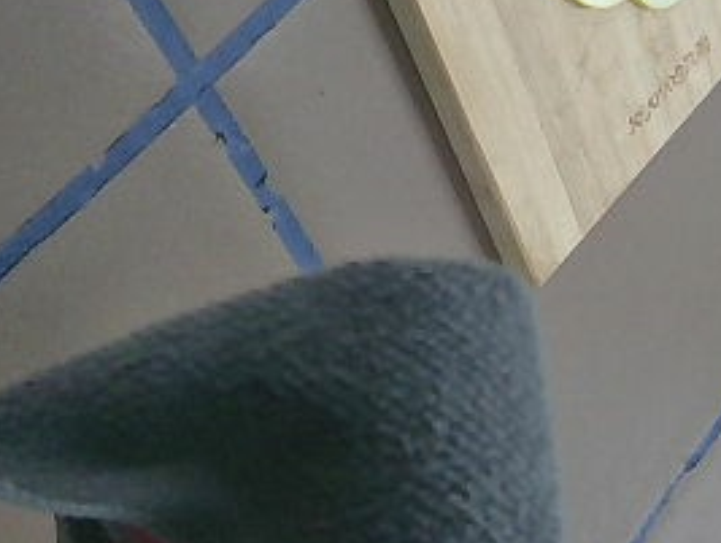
The point at (679, 517) lies at roughly 71.8 centimetres from the camera.
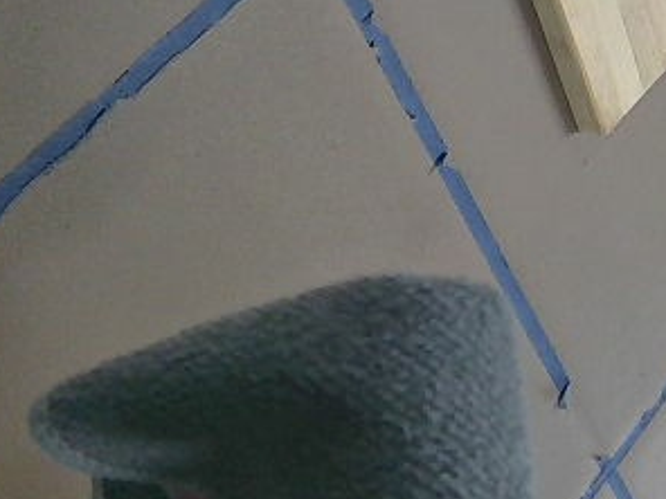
The point at (374, 491) lies at roughly 14.0 centimetres from the camera.
